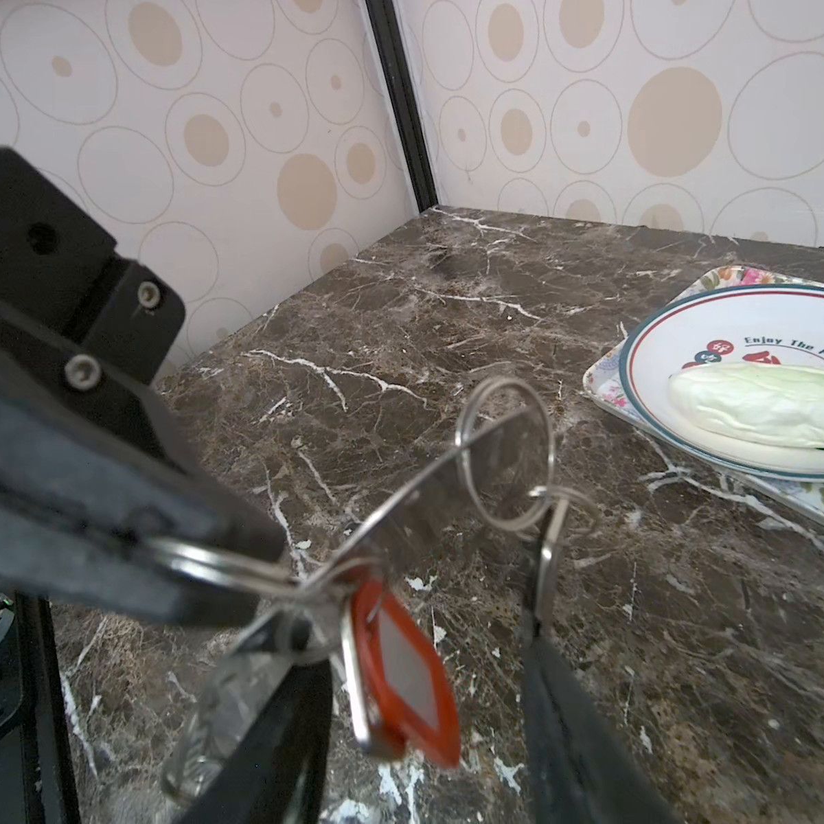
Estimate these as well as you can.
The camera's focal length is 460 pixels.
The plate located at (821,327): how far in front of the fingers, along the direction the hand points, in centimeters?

28.1 cm

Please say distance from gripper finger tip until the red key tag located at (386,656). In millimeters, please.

28 mm

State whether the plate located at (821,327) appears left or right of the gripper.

right

